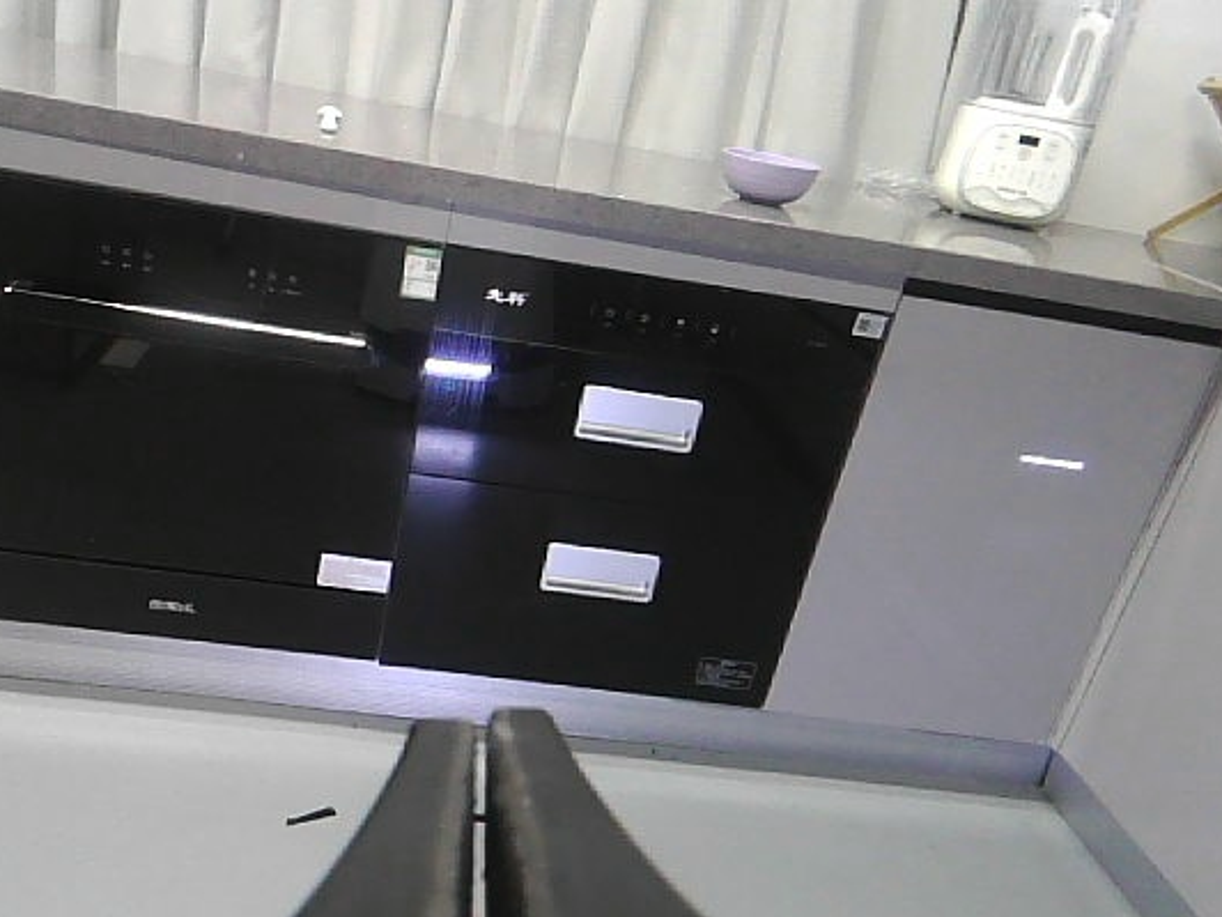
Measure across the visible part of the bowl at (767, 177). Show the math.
Actual size ≈ 10.9 cm
Opposite edges: (724, 170), (808, 184)
Apparent size = √((808 - 724)² + (184 - 170)²) = 85 px
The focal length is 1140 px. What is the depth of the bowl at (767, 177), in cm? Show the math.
Distance from the camera = focal length · actual size / apparent size = 1140 · 10.9 / 85 = 146.2 cm
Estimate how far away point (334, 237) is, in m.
1.386
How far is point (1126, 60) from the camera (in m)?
1.924
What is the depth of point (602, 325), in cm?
145.1
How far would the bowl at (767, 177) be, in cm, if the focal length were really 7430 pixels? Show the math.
Distance from the camera = focal length · actual size / apparent size = 7430 · 10.9 / 85 = 952.8 cm
